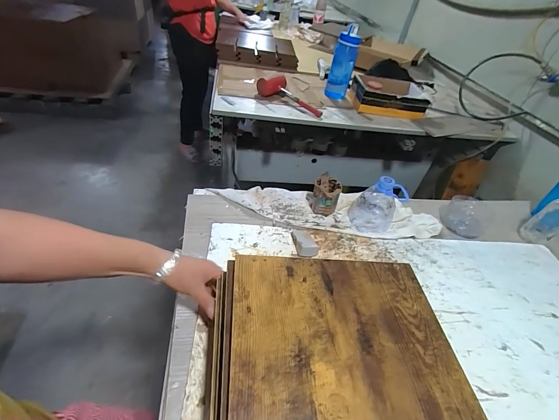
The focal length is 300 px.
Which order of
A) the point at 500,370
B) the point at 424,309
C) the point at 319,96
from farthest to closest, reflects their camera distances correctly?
the point at 319,96, the point at 500,370, the point at 424,309

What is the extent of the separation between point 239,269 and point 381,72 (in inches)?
62.73

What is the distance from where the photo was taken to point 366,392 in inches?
12.54

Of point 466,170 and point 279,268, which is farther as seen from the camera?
point 466,170

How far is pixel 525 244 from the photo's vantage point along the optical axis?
29.81 inches

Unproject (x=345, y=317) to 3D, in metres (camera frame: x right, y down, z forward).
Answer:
(0.085, 0.139, 0.383)

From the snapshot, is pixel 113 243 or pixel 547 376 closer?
pixel 113 243

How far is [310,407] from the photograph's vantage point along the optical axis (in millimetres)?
298

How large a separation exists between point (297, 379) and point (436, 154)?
1.877 m

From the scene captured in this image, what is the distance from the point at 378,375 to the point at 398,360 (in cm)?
3.6

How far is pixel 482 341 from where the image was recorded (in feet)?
1.750

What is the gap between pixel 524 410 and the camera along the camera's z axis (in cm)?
45.5

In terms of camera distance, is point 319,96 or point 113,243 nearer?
point 113,243

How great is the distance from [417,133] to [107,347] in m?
1.649

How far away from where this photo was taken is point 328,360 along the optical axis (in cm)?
33.7

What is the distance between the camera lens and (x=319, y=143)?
5.451 feet

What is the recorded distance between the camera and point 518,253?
2.370 feet

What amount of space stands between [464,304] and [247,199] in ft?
1.657

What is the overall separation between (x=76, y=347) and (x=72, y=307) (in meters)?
0.208

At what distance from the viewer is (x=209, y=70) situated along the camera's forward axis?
2368 millimetres

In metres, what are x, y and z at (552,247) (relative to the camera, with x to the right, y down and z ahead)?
(0.692, 0.094, 0.763)

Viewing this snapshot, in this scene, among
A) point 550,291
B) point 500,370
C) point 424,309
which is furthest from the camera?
point 550,291

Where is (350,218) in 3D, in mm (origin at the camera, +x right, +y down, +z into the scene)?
(174, 21, 732)
